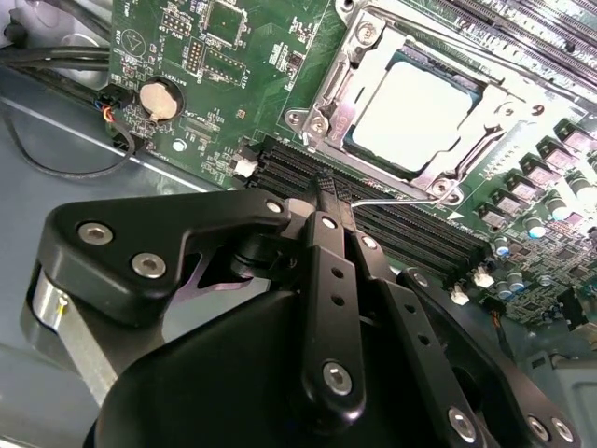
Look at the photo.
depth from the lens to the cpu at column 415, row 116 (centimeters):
16.4
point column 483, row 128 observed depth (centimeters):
16.3
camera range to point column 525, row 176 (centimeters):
18.0
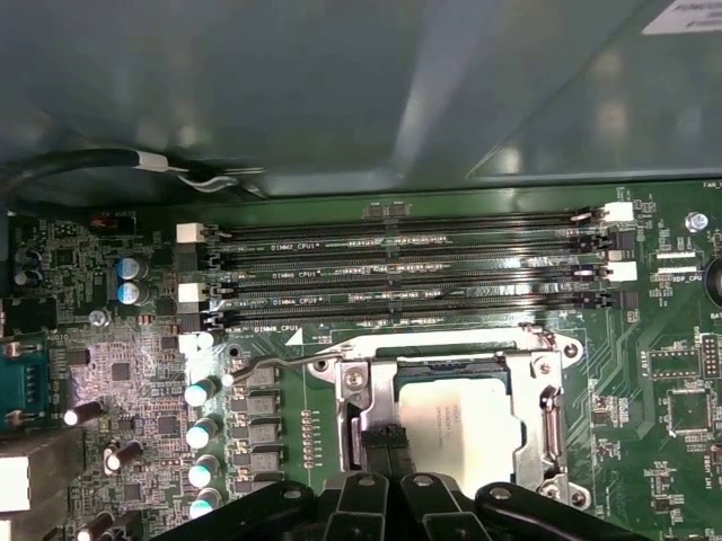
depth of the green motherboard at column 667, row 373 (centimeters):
16.9
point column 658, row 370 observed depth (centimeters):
16.9
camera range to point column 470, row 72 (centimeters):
8.2
